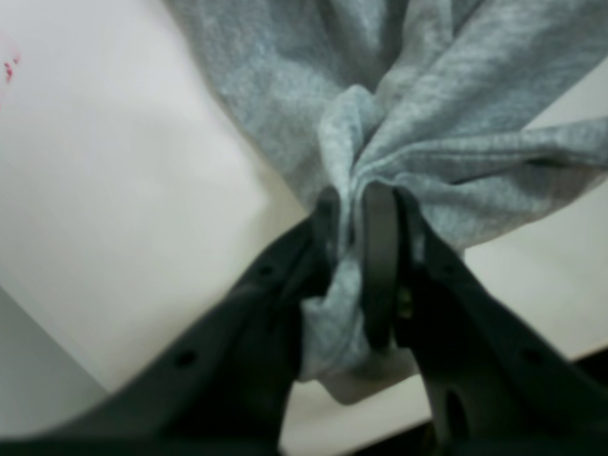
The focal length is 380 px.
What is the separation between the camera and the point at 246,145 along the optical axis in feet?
0.737

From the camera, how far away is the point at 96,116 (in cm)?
27.4

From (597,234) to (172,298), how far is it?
0.288 meters

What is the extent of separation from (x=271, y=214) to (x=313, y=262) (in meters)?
0.141

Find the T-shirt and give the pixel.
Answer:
(439, 84)

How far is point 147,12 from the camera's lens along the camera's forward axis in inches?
8.79

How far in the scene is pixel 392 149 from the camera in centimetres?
12.2

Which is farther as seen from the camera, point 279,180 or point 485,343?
point 279,180

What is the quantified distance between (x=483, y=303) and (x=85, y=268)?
14.12 inches

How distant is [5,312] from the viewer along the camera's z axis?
42.9 cm

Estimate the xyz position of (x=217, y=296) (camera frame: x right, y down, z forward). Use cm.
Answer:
(-6.2, 5.1, 28.8)

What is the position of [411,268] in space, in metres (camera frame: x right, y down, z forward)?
(0.026, 0.010, 0.089)

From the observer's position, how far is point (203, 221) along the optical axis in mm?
265

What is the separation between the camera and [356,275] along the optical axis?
0.095 metres

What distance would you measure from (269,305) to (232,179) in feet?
0.556

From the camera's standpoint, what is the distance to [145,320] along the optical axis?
34.1cm

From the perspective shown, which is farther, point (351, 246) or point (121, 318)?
point (121, 318)
